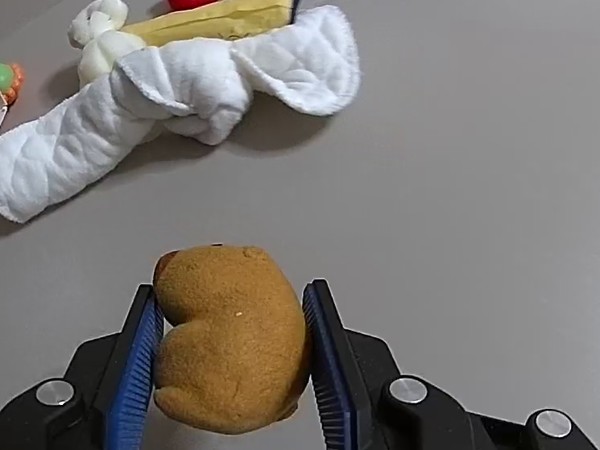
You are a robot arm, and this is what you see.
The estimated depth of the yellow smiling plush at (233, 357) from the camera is 3.8 in.
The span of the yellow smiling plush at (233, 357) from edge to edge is 1.2 in.
